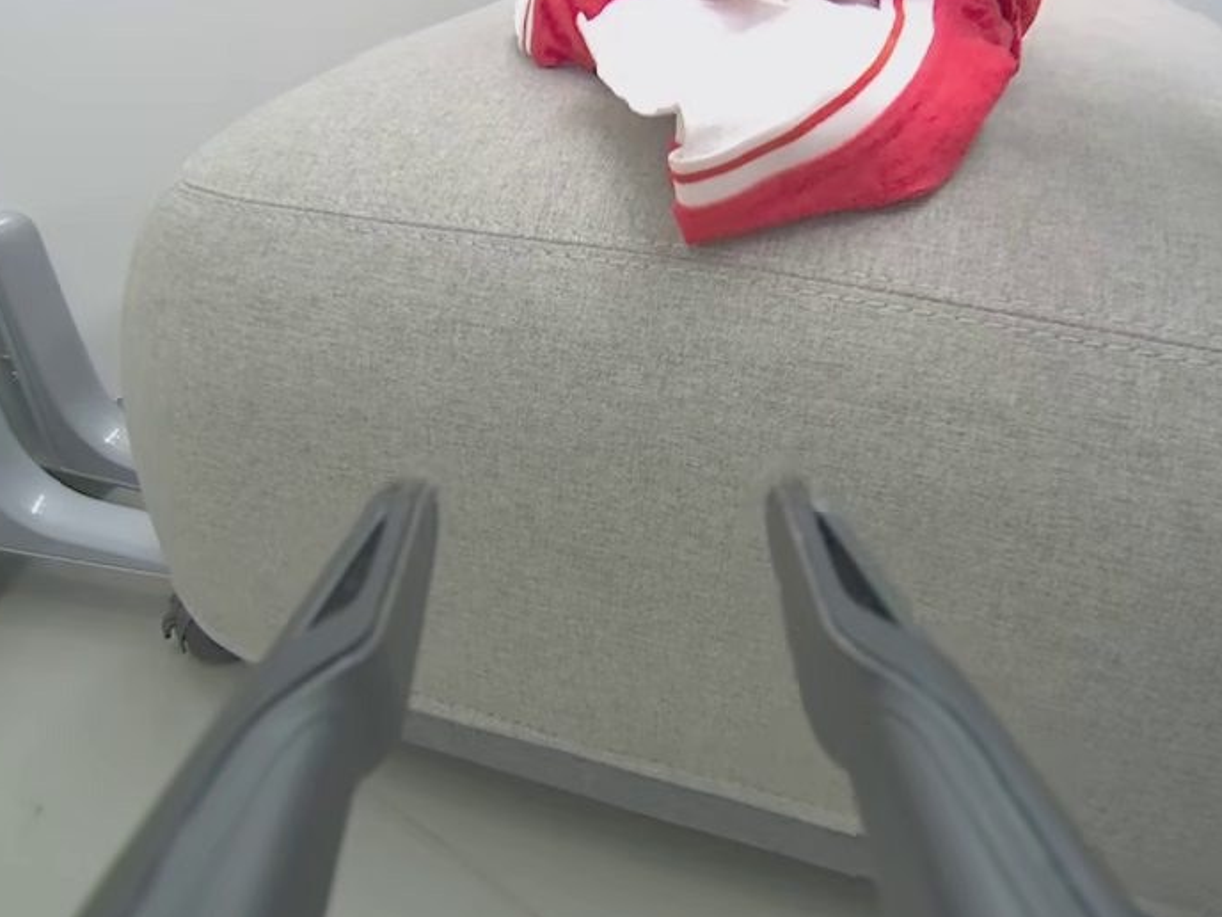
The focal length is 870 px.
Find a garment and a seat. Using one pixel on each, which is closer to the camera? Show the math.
Garment: at (791, 0), depth ≈ 27.5 cm
Seat: at (1201, 413), depth ≈ 23.8 cm
Compare the depths: 23.8 < 27.5
Closer to the camera: seat
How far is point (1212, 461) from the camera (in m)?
0.238
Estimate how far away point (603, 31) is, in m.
0.302
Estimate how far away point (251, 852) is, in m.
0.065
